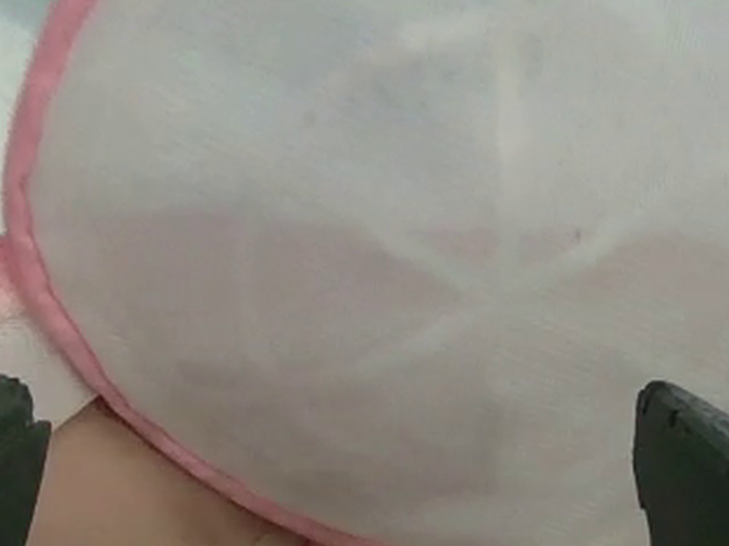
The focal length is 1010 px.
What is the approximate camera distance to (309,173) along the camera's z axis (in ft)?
0.524

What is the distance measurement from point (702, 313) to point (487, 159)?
0.159 ft

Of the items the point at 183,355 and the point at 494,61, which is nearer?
the point at 494,61

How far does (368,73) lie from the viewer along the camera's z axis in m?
0.154

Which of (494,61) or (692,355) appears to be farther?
(692,355)

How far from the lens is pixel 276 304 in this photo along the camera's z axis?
0.555ft

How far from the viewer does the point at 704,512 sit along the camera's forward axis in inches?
4.62

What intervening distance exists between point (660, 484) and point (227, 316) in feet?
0.246

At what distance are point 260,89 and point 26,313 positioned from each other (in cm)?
5.6

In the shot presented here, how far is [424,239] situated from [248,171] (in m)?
0.030

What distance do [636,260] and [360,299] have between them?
0.046m

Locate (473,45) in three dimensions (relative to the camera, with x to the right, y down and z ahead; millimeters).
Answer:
(16, -34, 152)

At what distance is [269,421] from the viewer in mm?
180

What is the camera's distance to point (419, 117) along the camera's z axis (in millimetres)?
156

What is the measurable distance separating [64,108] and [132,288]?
32mm

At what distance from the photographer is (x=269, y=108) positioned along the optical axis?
156mm

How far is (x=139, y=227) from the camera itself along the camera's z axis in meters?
0.165

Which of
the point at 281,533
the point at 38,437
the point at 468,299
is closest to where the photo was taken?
the point at 38,437

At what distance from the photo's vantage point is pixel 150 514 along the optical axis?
0.187m

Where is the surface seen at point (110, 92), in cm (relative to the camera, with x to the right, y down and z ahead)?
(-3.9, -2.8, 15.6)

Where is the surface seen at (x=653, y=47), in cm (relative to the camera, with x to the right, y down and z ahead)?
(4.4, -3.5, 15.6)

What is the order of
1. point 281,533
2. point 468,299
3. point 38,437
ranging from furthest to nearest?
point 281,533 → point 468,299 → point 38,437

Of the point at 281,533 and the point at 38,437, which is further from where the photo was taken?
the point at 281,533
